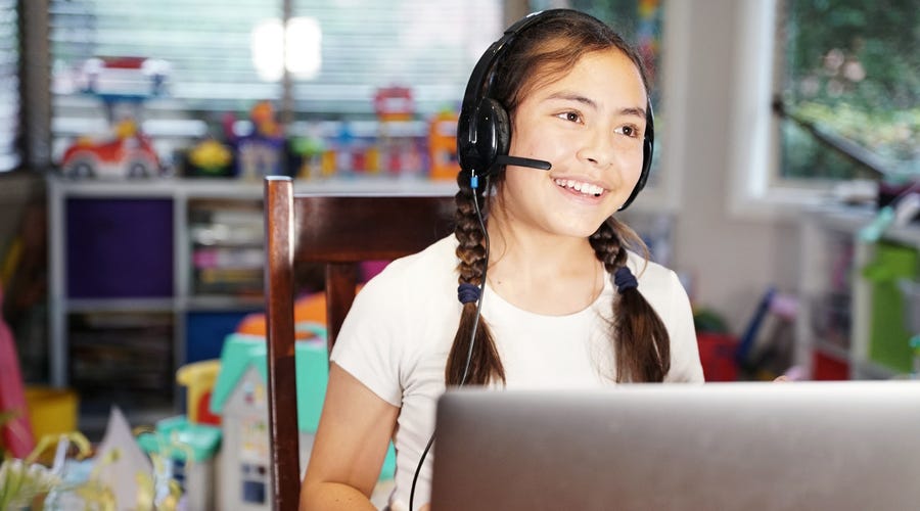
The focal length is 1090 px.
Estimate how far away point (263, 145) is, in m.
3.75
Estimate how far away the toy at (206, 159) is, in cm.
374.0
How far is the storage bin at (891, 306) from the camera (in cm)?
290.4
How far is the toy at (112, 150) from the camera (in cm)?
364.8
